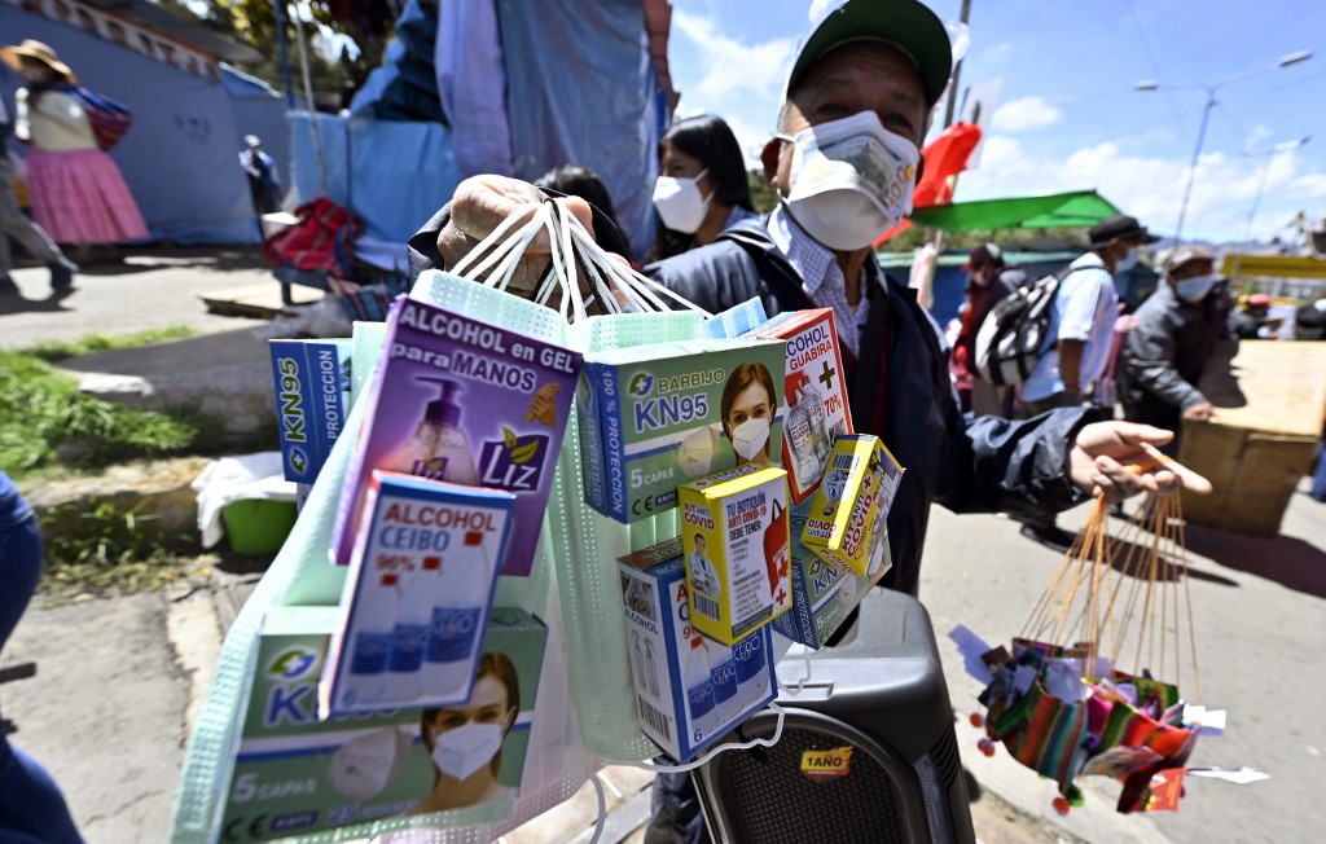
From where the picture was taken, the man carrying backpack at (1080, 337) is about 3.35 meters away.
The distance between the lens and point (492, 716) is 0.56 meters.
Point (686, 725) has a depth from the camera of 0.61 meters.
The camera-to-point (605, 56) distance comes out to 3.94 meters.
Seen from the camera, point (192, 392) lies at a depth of 3.13 meters.
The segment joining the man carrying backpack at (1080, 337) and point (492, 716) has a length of 3.57 meters.
